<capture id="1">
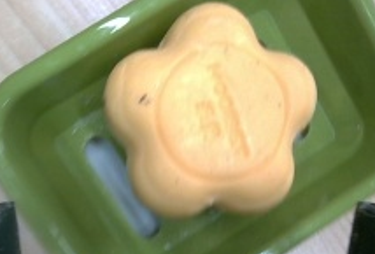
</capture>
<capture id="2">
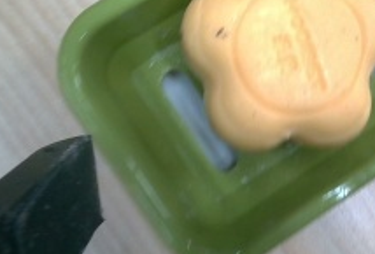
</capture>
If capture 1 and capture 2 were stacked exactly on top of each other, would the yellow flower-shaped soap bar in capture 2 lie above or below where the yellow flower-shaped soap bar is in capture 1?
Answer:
above
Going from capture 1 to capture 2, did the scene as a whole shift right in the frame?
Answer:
yes
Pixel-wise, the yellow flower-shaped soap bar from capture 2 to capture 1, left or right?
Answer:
left
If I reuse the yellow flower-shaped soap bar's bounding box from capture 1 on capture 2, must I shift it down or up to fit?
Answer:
up
